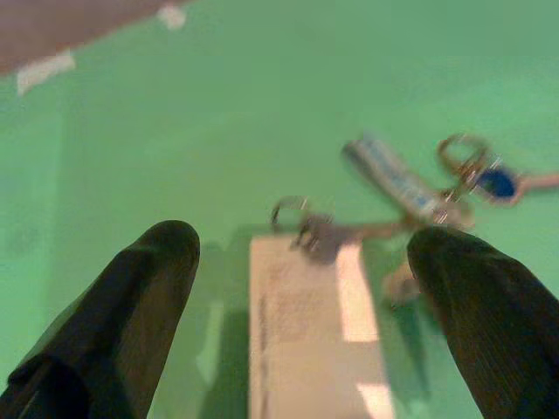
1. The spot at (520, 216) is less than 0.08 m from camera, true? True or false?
False.
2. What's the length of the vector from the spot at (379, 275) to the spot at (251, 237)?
0.056 m.
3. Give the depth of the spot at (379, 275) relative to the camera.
0.138 m.
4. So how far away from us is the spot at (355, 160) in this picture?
0.170 m.
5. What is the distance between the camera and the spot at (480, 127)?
0.167 m.
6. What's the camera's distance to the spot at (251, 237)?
0.157 m.
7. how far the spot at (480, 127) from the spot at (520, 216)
0.050 m.
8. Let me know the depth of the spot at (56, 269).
0.175 m.
